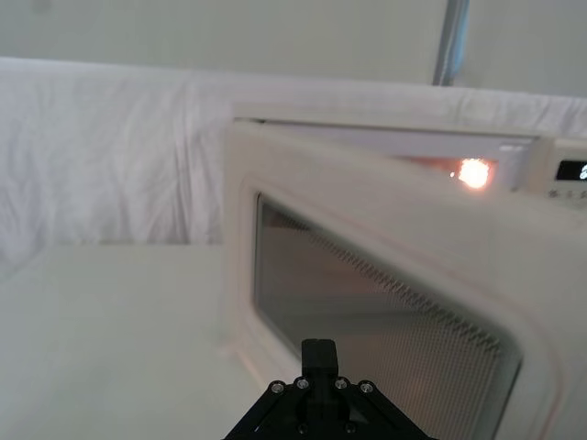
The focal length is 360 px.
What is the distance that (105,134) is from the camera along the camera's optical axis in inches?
25.53

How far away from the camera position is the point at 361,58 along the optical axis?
0.920m

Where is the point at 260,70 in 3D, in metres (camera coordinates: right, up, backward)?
(-0.090, 0.375, -0.899)

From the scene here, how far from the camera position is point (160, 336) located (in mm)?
436

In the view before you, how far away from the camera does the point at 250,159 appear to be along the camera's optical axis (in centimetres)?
31.5

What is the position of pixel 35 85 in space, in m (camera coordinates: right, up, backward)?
(-0.441, 0.229, -0.610)

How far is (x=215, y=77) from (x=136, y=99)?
146mm

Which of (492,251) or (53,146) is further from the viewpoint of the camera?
(53,146)

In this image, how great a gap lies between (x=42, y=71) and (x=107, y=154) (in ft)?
0.542

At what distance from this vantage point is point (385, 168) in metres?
0.194

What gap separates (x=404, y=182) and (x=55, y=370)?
15.93 inches

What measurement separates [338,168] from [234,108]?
0.496 metres

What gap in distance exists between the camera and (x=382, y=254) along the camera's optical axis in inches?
7.88

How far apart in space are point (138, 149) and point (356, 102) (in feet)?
1.364

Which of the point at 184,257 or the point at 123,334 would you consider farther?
the point at 184,257

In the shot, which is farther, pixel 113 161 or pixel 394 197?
pixel 113 161

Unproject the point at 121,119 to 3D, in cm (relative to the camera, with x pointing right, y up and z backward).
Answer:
(-31.1, 18.1, -64.4)

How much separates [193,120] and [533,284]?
2.061 ft

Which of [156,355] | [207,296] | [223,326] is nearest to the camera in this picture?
[156,355]

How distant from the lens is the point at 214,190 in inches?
27.98

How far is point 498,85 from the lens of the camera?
1.004 metres

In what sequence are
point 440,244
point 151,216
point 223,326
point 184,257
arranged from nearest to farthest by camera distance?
point 440,244, point 223,326, point 184,257, point 151,216

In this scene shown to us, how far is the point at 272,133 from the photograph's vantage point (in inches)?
11.38
